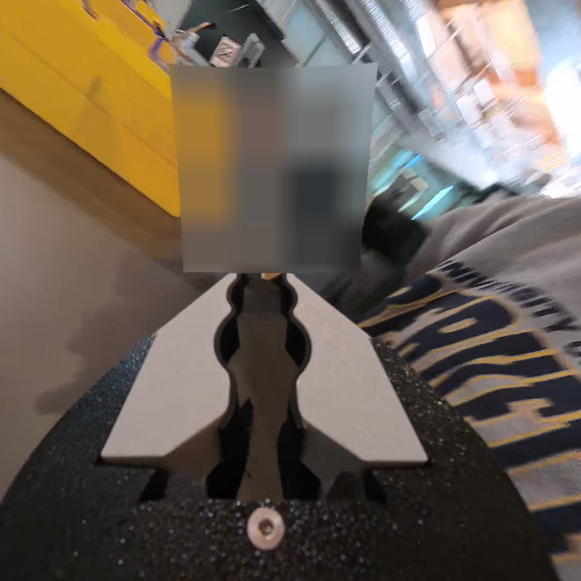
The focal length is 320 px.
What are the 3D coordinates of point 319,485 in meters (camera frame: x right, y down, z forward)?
(0.017, 0.122, 0.193)

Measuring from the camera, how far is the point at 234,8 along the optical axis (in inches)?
186.11

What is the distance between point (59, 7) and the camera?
0.28m

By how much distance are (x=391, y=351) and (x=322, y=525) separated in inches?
2.11

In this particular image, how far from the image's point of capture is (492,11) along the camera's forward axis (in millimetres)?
3940

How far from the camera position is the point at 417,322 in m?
0.35

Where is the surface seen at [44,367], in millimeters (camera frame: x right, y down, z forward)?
(-120, 38, 143)

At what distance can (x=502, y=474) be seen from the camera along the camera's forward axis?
0.209 ft

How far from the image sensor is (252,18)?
4856mm

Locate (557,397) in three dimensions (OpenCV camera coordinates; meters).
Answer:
(0.188, 0.078, 0.241)

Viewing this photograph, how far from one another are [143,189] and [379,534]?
39.5 centimetres

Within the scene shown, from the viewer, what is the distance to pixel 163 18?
4801 millimetres

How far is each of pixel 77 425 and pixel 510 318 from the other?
1.114ft

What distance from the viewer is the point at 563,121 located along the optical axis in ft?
11.21

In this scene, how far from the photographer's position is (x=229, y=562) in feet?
0.14
